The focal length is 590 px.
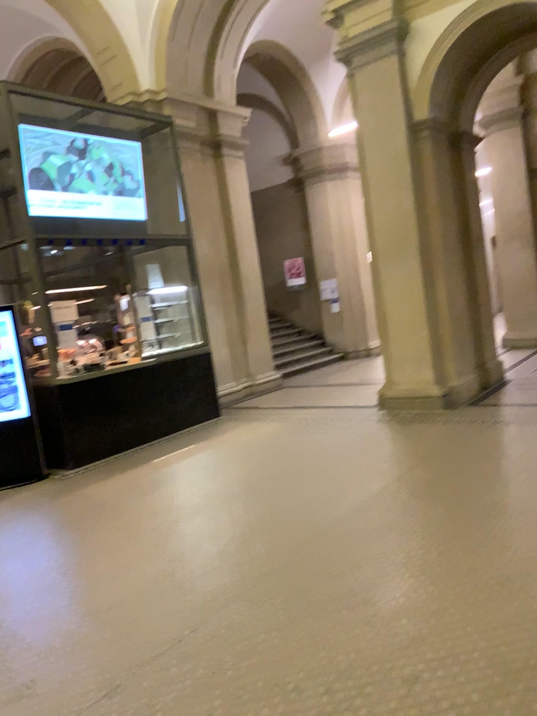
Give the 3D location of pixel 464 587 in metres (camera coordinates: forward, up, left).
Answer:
(2.79, -1.11, -0.93)

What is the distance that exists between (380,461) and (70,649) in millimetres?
2943

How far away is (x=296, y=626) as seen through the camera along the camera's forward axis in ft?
8.70

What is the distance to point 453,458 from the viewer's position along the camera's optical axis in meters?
4.72

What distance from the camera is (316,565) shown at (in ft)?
10.6

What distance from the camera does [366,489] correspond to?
4355 mm

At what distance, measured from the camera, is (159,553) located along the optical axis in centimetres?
367

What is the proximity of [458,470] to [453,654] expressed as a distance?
2.29 meters

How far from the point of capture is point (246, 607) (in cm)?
290

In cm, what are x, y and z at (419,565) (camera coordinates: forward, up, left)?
(307, -111, -79)

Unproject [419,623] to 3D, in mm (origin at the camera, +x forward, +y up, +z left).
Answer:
(2537, -1168, -650)

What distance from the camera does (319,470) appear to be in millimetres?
4949

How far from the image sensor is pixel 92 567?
11.8 ft

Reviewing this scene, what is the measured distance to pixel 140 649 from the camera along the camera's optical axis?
264 centimetres

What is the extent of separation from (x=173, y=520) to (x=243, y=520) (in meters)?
0.54
